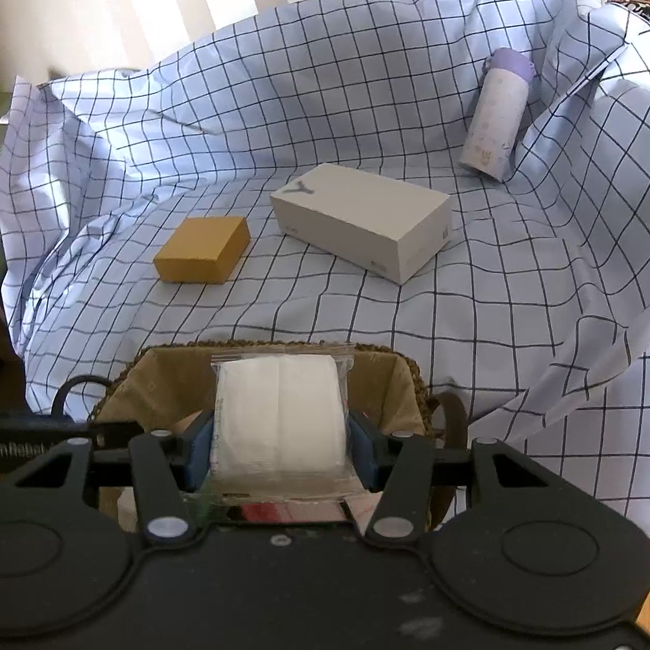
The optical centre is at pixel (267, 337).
**Question:** Using a camera-centered coordinate system with x forward, y right, z up, where is the white soft packet, in inches?
**Answer:** (4.6, 0.0, -1.4)

